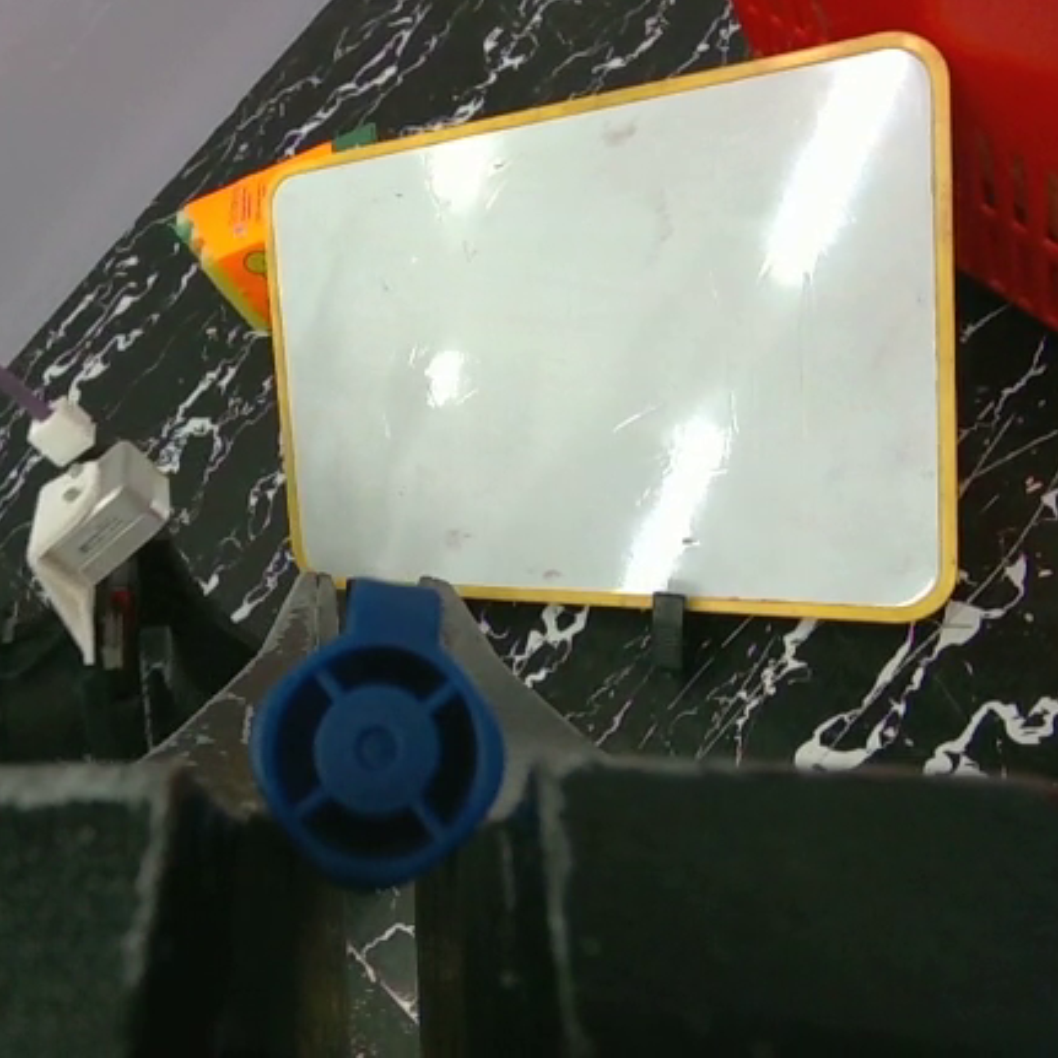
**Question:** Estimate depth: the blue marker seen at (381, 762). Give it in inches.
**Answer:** The camera is 3 in from the blue marker seen at (381, 762).

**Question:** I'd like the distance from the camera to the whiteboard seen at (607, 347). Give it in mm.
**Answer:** The camera is 398 mm from the whiteboard seen at (607, 347).

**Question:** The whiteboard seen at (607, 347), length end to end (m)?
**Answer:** My estimate is 0.29 m.

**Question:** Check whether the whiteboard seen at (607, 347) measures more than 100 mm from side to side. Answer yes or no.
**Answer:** Yes.

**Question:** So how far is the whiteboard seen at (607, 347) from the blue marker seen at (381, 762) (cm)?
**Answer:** About 35 cm.

